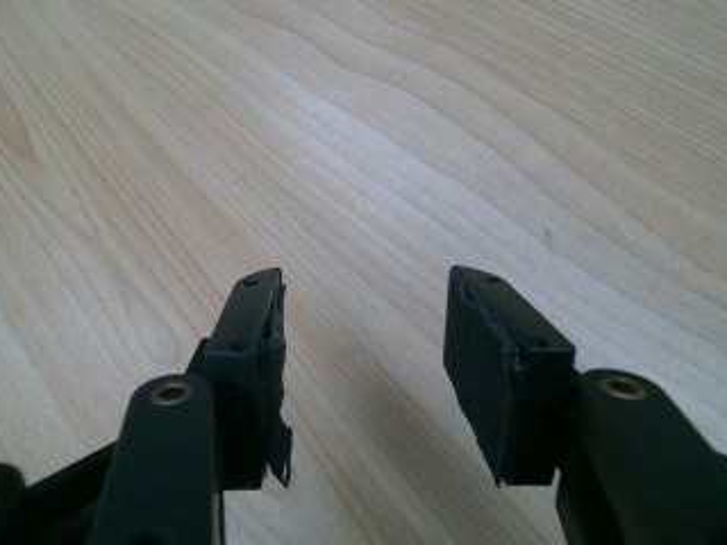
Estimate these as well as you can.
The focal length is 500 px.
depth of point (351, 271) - 15.0cm
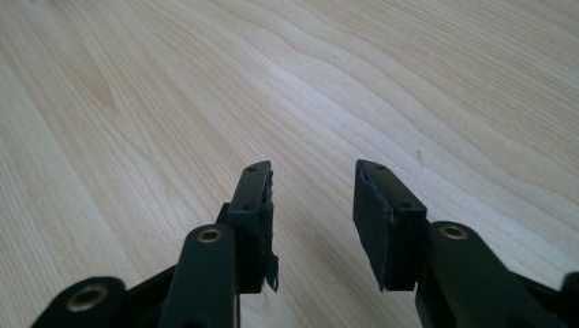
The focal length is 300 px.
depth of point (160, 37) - 20.4cm
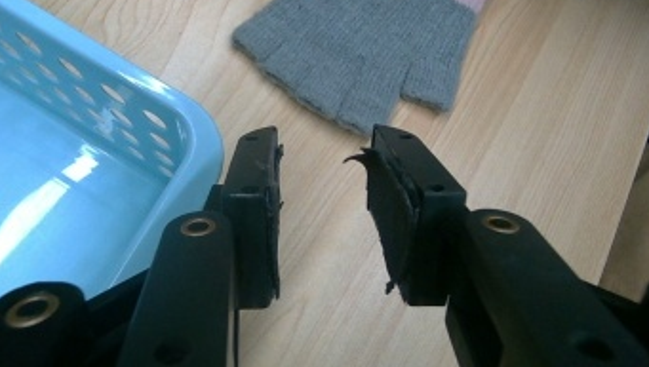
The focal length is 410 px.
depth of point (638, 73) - 27.5cm
